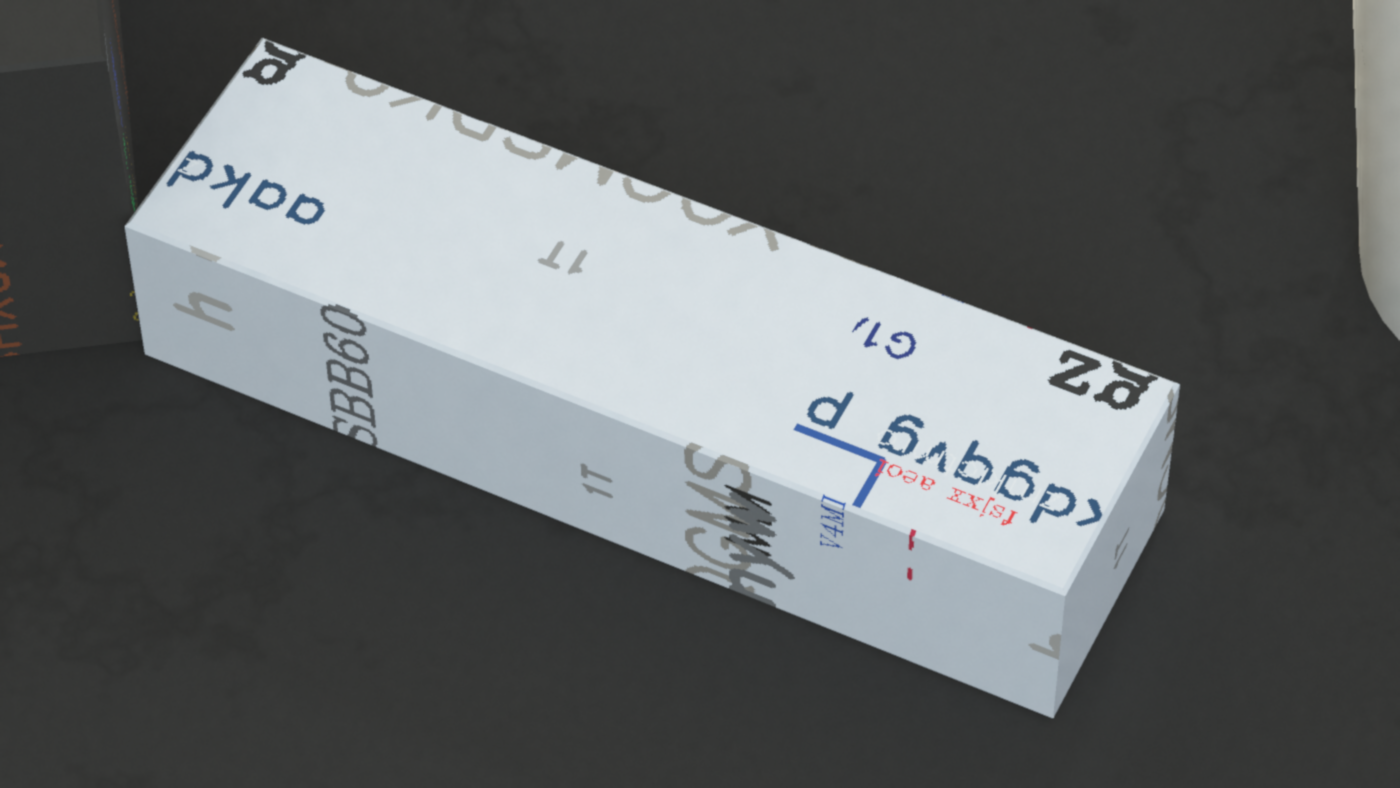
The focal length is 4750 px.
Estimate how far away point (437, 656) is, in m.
0.81
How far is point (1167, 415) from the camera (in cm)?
79.4
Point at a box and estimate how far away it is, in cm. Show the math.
Position in the image: (656, 372)
Endpoints: (165, 170), (1136, 559)
Apparent span = sqrt((1136 - 165)**2 + (559 - 170)**2) = 1046 px
Actual span ~ 18.0 cm
Depth = focal length * actual span / apparent span = 4750 * 18.0 / 1046 = 81.7 cm
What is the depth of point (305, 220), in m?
0.81
